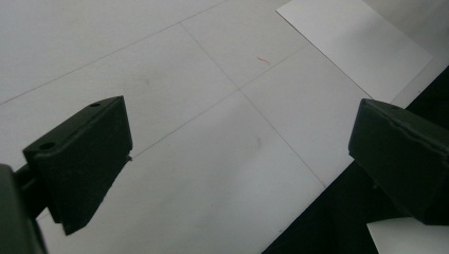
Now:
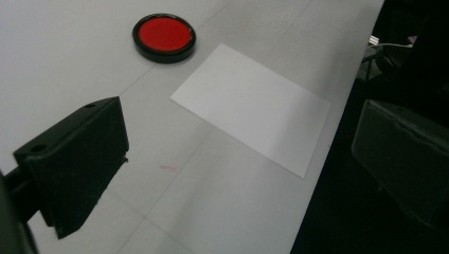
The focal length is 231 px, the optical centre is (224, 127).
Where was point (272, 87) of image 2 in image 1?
[374, 27]
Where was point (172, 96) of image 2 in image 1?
[278, 9]
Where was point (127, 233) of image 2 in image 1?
[224, 94]
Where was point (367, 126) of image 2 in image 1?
on the gripper
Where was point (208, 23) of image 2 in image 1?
out of view
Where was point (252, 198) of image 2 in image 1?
[332, 107]
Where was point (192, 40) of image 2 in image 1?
out of view
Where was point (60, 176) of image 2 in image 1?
on the gripper
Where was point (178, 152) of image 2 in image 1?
[275, 52]
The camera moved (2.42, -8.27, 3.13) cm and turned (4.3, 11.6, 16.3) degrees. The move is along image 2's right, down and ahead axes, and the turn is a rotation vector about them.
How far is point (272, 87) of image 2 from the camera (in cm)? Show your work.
Match in image 1: (374, 27)
Lens distortion: small
With the camera's turn undone = (374, 27) rotated by (-4.3, -11.6, -16.3) degrees = (285, 27)
Shift in y = 27 - 87 = -60 px
Pixels from centre = 27 - 127 = -100 px
Depth = (focal length · move down - pixels from centre · move ahead) / shift = (231 · (-8.27) - (-100) · 3.13) / (-60) = (-1910.37 - (-313)) / (-60) = -1597.37 / (-60) = 26.6 cm
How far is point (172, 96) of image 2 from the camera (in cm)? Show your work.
Match in image 1: (278, 9)
Lens distortion: small
With the camera's turn undone = (278, 9) rotated by (-4.3, -11.6, -16.3) degrees = (199, 28)
Shift in y = 28 - 96 = -68 px
Pixels from centre = 28 - 127 = -99 px
Depth = (focal length · move down - pixels from centre · move ahead) / shift = (231 · (-8.27) - (-99) · 3.13) / (-68) = (-1910.37 - (-309.87)) / (-68) = -1600.5 / (-68) = 23.5 cm
